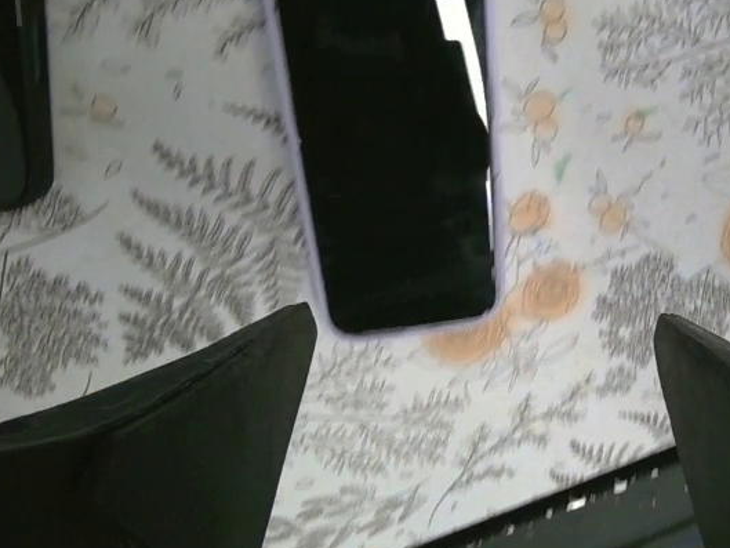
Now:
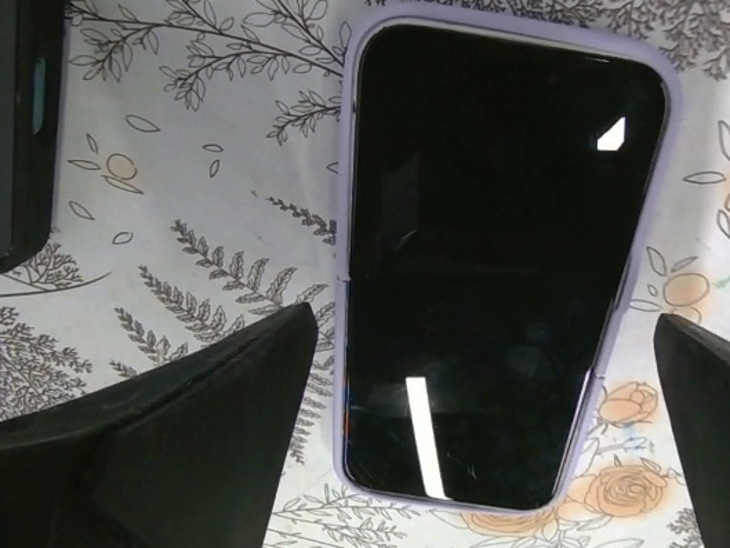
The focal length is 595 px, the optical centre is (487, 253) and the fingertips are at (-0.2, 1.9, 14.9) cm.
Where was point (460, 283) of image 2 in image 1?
[380, 126]
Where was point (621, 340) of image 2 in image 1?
[506, 157]
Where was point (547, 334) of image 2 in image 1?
[452, 160]
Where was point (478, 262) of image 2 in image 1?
[388, 106]
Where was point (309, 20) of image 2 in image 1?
out of view
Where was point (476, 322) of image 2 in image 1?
[399, 156]
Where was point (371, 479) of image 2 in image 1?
[354, 324]
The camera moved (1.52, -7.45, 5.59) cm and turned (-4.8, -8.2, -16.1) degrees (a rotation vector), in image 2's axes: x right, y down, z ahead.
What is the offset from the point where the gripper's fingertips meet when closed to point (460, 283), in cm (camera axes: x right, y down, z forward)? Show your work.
In image 1: (380, 126)
Lens distortion: small
With the camera's turn undone = (380, 126) rotated by (4.8, 8.2, 16.1) degrees = (510, 62)
Parallax in y = 62 - 283 = -221 px
Pixels from centre = 62 - 253 = -191 px
Depth = (focal length * move down - pixels from centre * move ahead) / parallax = (595 * (-7.45) - (-191) * 5.59) / (-221) = (-4432.75 - (-1067.69)) / (-221) = -3365.06 / (-221) = 15.2 cm
Right of the camera = (x - centre x) * depth / focal length = (460 - 487) * 15.2 / 595 = -0.7 cm
Down from the camera = (y - centre y) * depth / focal length = (283 - 253) * 15.2 / 595 = 0.8 cm
Offset = (right, down, depth) - fingertips = (-0.7, 0.8, 15.2) - (-0.2, 1.9, 14.9) = (-0.5, -1.1, 0.3) cm
Between the fingers? maybe
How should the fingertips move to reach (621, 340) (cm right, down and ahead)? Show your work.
In image 1: (506, 157)
Lens distortion: small
With the camera's turn undone = (506, 157) rotated by (4.8, 8.2, 16.1) degrees = (626, 125)
Parallax in y = 125 - 340 = -215 px
Pixels from centre = 125 - 253 = -128 px
Depth = (focal length * move down - pixels from centre * move ahead) / parallax = (595 * (-7.45) - (-128) * 5.59) / (-215) = (-4432.75 - (-715.52)) / (-215) = -3717.23 / (-215) = 17.3 cm
Right of the camera = (x - centre x) * depth / focal length = (621 - 487) * 17.3 / 595 = 3.9 cm
Down from the camera = (y - centre y) * depth / focal length = (340 - 253) * 17.3 / 595 = 2.5 cm
Offset = (right, down, depth) - fingertips = (3.9, 2.5, 17.3) - (-0.2, 1.9, 14.9) = (4.1, 0.6, 2.4) cm
Between the fingers? no
